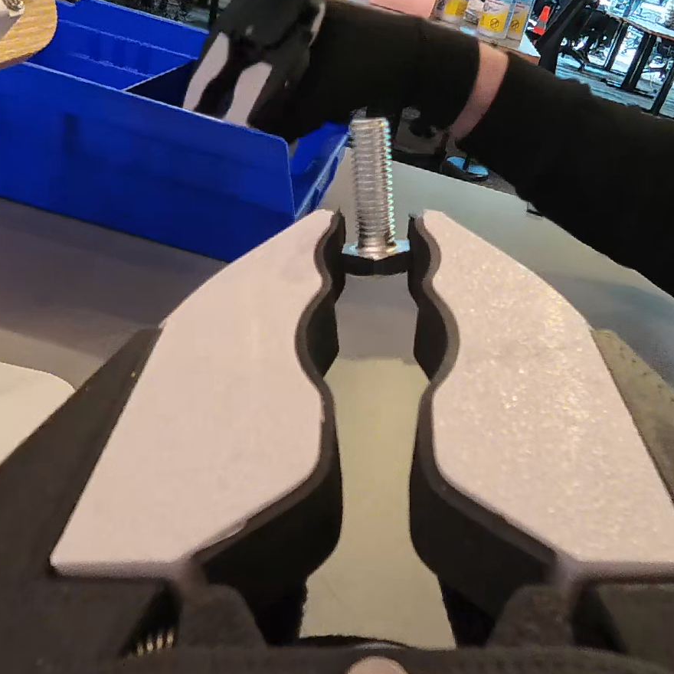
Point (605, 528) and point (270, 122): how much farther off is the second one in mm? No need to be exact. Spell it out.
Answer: three hundred thirty-seven millimetres
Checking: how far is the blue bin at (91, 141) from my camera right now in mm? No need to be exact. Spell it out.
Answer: three hundred eighty-six millimetres
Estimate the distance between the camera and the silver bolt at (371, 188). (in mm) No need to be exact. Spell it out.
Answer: one hundred fourteen millimetres
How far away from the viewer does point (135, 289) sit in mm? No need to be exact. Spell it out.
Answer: three hundred eighty-six millimetres
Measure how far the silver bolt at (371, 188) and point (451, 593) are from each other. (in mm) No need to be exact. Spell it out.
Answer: two hundred three millimetres
